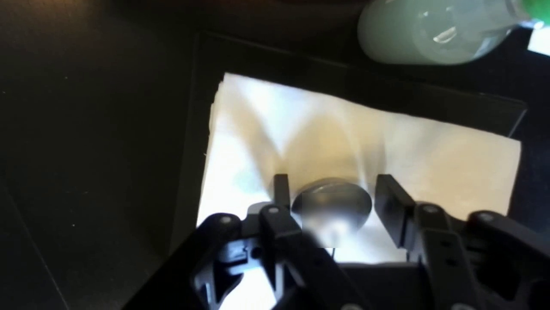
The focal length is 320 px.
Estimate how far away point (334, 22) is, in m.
0.230
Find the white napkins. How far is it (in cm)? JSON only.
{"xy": [451, 167], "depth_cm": 16.9}
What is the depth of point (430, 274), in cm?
8.3
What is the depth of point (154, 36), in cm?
23.2
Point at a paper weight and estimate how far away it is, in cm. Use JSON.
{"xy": [335, 204], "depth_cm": 15.4}
